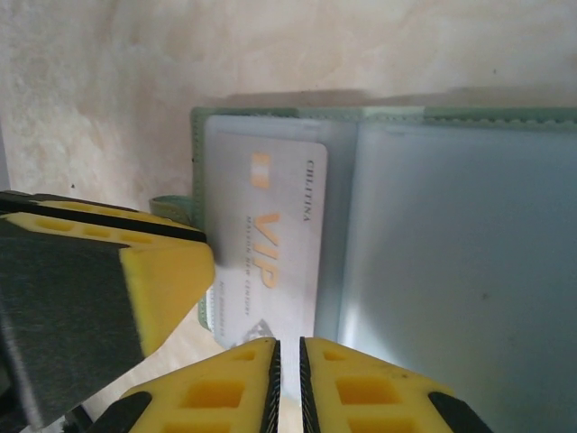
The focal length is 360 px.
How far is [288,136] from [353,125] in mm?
20

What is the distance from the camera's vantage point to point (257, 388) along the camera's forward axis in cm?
6.6

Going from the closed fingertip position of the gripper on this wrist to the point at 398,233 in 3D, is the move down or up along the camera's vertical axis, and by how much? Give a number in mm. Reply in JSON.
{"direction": "up", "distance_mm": 32}

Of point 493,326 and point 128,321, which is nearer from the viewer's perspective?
point 493,326

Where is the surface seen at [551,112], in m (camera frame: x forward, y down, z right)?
(0.074, -0.023, 0.056)

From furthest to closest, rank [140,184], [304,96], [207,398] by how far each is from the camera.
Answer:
[140,184] > [304,96] > [207,398]

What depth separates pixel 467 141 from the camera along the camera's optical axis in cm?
8.0

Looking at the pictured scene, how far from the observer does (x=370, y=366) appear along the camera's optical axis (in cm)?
7.2

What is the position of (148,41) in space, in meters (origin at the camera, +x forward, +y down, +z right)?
(0.178, -0.090, -0.071)

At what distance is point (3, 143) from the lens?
0.454m

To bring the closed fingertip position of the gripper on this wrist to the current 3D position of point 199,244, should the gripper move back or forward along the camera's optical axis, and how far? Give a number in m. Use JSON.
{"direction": "forward", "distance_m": 0.037}

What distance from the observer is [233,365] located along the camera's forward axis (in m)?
0.074

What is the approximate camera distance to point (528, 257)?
0.076 meters

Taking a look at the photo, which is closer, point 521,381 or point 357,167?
point 521,381

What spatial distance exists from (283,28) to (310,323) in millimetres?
98

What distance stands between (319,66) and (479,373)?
0.318ft

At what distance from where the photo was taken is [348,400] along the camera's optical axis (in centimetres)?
7.2

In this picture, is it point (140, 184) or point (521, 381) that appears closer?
point (521, 381)

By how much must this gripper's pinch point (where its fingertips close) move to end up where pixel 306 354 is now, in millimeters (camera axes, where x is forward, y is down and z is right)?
(-15, -5, 3)

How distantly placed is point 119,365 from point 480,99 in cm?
12.3

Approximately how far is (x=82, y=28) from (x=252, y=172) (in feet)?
0.641

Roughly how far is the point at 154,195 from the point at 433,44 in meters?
0.160

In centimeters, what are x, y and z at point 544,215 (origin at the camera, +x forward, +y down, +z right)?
(7.3, -0.1, 5.3)

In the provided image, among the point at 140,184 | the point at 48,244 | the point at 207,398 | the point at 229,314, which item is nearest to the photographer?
the point at 207,398

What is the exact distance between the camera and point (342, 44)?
0.345 feet

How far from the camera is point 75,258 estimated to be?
96 mm

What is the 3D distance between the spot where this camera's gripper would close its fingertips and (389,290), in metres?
0.032
